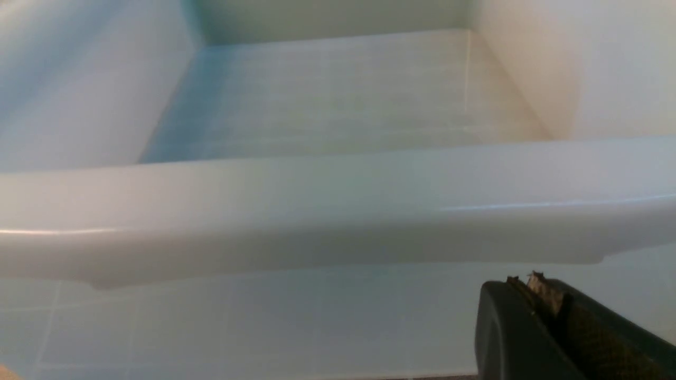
If I'm looking through this camera, how far away is the spot at pixel 411,190?
a. 127 millimetres
b. 249 millimetres
Answer: a
What's the spatial distance between the spot at pixel 491,361 and the spot at pixel 461,40?
a. 2326 millimetres
b. 1111 millimetres
c. 4872 millimetres
d. 530 millimetres
Answer: d
How far does the camera sit from the spot at pixel 435,26?
a. 1072 millimetres
b. 579 millimetres
Answer: b
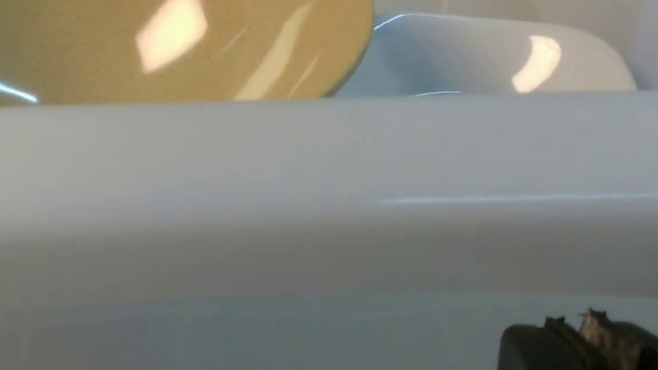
If I'm looking through this camera, how far away is the spot at pixel 109,70?
a. 360 millimetres
b. 187 millimetres
c. 694 millimetres
Answer: a
What's the spatial distance between the spot at pixel 199,125 and the spot at pixel 112,232 (mm)?
Answer: 25 millimetres
How far does the camera sit from the spot at pixel 199,125?
a. 444 millimetres
b. 135 millimetres
c. 245 millimetres
Answer: b
